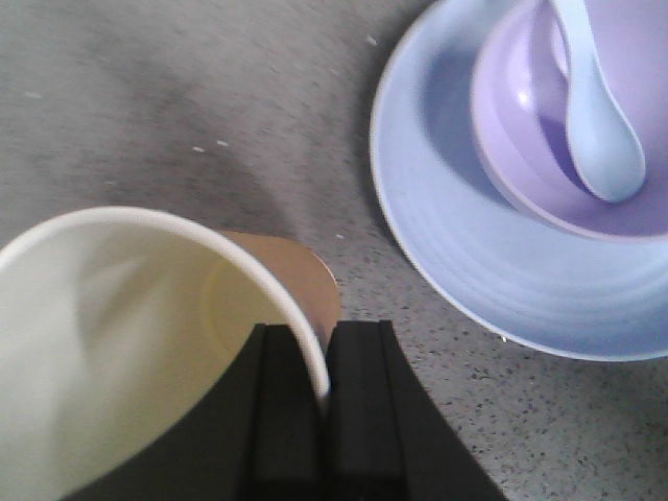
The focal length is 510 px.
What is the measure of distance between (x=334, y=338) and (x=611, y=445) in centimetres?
24.0

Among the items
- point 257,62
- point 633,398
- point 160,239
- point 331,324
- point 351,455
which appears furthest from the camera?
point 257,62

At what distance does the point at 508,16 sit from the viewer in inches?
9.79

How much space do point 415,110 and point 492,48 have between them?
55mm

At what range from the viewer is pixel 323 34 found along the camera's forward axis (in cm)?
32.2

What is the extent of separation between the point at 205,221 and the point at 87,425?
17.0 centimetres

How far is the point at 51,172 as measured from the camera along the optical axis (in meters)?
0.322

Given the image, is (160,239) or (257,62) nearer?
(160,239)

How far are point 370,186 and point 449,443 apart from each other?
0.230m

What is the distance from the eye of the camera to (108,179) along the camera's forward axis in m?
0.318

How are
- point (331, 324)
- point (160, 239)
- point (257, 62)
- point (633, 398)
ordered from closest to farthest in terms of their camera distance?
1. point (160, 239)
2. point (331, 324)
3. point (633, 398)
4. point (257, 62)

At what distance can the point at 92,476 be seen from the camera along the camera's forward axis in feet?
0.447

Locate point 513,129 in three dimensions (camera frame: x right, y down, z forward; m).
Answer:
(0.107, -0.055, 0.288)

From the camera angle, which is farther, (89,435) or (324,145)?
(324,145)

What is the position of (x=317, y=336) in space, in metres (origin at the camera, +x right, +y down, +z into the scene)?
(-0.001, 0.022, 0.103)

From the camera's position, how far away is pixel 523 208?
243 millimetres

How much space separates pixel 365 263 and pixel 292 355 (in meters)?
0.194

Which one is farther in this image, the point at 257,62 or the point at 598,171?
the point at 257,62

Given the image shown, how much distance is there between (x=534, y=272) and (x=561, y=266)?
15 millimetres

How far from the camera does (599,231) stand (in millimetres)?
240

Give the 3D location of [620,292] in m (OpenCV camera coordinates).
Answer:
(0.155, 0.033, 0.267)

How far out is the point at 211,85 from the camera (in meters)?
0.324

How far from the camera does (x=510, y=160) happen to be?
28.6cm
